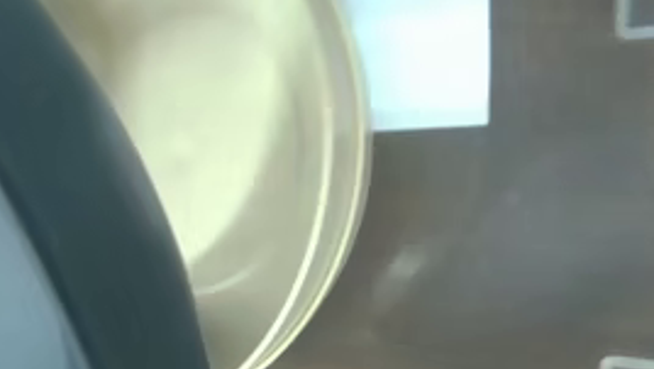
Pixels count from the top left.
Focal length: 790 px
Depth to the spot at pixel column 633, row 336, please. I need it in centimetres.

27.6 cm or so.

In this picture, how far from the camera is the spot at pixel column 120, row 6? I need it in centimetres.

It's roughly 32.7 cm from the lens.

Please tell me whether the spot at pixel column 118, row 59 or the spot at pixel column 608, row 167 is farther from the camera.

Probably the spot at pixel column 118, row 59.

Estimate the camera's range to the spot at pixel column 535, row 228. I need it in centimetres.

28.8 cm from the camera.

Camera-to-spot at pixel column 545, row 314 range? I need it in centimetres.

Depth: 28.7 cm.

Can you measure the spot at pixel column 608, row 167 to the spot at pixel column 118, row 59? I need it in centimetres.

approx 19.5 cm

